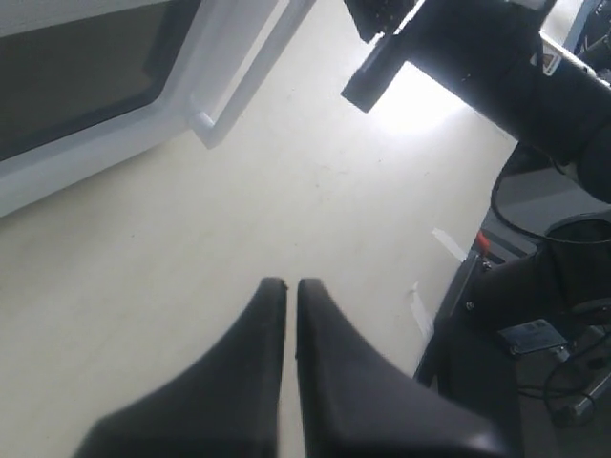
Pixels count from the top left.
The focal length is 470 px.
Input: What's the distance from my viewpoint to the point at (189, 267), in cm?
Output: Depth: 42 centimetres.
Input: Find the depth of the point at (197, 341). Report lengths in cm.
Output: Looks like 39 centimetres.
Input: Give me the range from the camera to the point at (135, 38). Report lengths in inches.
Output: I'd estimate 12 inches.
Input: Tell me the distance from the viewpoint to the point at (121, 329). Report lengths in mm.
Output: It's roughly 367 millimetres from the lens.
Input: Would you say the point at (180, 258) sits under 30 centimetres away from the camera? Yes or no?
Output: No.
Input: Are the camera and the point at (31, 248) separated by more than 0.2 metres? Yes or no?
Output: Yes.
